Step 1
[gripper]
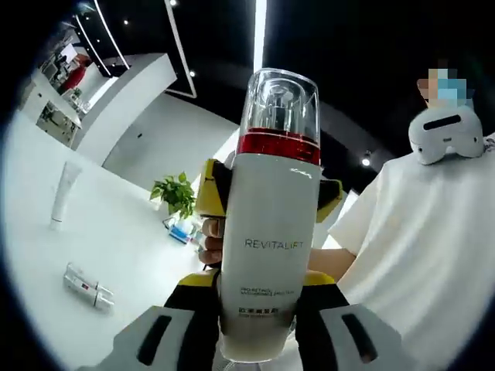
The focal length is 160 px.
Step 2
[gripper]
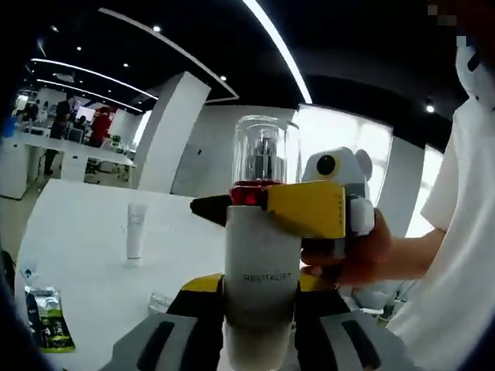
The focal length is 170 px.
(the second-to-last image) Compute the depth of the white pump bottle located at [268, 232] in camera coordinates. The depth is 6.3 cm.
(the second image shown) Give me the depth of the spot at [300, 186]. It's about 7.2 cm away.
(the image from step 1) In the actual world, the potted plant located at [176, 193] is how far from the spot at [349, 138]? They're about 245.7 cm apart.
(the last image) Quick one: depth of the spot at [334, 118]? Around 242.2 cm.
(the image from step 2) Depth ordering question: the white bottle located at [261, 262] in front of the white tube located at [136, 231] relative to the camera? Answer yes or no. yes
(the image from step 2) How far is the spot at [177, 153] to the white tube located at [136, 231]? I get 279.0 cm.
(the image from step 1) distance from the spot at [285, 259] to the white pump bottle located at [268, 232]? Estimated: 1.5 cm.
